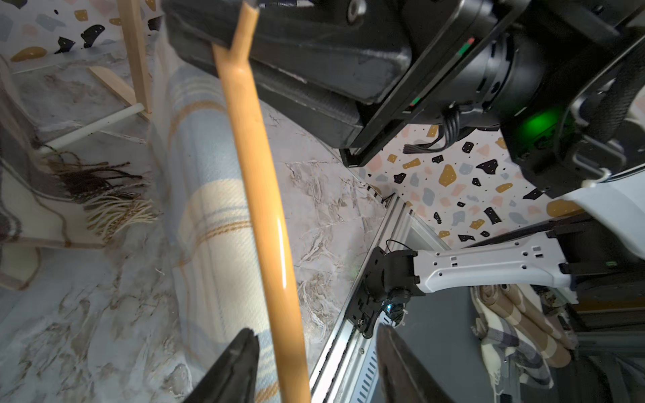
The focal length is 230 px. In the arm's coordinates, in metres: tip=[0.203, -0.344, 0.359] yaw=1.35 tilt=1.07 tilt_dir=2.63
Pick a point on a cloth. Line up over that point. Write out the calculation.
Cloth: at (196, 119)
Where the gripper would land: (219, 348)
Error right in the picture ≈ -0.078 m
Error up in the picture ≈ 0.134 m
Picture right, in the arm's axes = (cos(yaw), sin(yaw)) = (cos(1.35), sin(1.35)) = (0.219, 0.976)
Picture up, in the arm's axes = (-sin(yaw), cos(yaw)) = (-0.976, 0.219)
Move = error right · picture right + error up · picture up = -0.078 · (0.219, 0.976) + 0.134 · (-0.976, 0.219) = (-0.148, -0.047) m
Goal = tip + move = (0.203, -0.344) + (-0.148, -0.047) = (0.055, -0.391) m
Length of the move = √((-0.148)² + (-0.047)²) = 0.155 m
Already lined up (within 0.02 m)? 0.155 ≥ 0.02, so no
